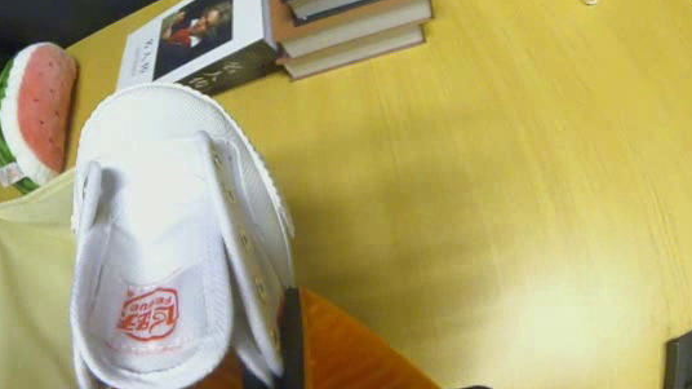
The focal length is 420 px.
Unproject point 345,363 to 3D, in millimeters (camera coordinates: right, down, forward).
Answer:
(1, 53, 106)

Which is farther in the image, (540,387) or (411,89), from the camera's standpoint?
(411,89)

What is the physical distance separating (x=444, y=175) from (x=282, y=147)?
0.178 metres

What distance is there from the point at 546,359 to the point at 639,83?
0.313m

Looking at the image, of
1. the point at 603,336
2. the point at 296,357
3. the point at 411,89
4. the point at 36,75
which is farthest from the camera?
the point at 36,75

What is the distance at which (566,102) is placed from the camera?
37.2 centimetres

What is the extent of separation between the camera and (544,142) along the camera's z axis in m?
0.368

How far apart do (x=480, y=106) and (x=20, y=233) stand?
1.675ft

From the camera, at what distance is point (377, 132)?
42.5cm

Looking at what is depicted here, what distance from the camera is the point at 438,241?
37.2 centimetres

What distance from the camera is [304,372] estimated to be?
0.100 m

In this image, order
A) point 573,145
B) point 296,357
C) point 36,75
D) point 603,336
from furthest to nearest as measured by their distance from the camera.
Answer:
point 36,75, point 573,145, point 603,336, point 296,357

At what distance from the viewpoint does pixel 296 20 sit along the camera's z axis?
0.397 m

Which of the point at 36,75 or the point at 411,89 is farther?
the point at 36,75

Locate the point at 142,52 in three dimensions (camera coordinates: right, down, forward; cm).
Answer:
(-28.3, -22.3, 51.1)

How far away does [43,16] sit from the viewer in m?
0.610

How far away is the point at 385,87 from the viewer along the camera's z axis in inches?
17.25

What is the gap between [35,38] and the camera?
25.44 inches

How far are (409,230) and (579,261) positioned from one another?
15.9cm

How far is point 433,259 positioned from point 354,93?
0.217m

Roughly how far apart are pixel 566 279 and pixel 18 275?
0.533 meters

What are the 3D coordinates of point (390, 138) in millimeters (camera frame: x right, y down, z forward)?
(45, -62, 418)

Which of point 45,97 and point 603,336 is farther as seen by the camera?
point 45,97
